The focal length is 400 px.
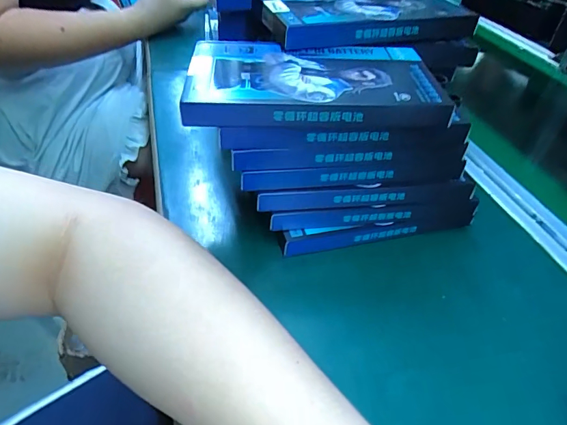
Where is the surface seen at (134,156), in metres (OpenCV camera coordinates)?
(-0.252, -0.096, 0.679)

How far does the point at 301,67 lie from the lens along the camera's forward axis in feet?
0.89

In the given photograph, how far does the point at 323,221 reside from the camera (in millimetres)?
302

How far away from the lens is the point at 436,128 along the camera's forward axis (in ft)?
0.86

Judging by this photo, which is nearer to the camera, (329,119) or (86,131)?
(329,119)

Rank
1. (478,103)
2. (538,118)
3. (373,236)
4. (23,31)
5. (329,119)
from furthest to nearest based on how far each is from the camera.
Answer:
(478,103), (538,118), (23,31), (373,236), (329,119)

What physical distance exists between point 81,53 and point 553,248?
639 mm

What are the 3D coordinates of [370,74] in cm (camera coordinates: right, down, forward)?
(5.7, -9.0, 26.3)

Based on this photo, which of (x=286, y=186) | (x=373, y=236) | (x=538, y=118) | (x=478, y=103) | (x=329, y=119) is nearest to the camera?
(x=329, y=119)

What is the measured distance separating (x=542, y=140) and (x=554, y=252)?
44.5 cm

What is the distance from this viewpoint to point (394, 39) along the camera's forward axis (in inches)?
12.41

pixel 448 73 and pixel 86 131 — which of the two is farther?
pixel 86 131

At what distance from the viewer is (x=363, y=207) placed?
0.30 m

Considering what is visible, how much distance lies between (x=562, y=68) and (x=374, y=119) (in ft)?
1.89

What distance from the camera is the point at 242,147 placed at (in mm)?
257

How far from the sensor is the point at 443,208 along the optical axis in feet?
1.04

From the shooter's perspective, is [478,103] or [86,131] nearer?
[86,131]

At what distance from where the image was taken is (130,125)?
2.222 ft

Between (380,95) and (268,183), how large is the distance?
0.09 m

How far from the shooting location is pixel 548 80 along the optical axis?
2.228ft

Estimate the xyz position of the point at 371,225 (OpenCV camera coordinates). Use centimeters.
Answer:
(6.8, 1.0, 31.0)

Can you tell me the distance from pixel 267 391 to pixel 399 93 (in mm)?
190

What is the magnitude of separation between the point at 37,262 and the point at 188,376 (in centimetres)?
10.3
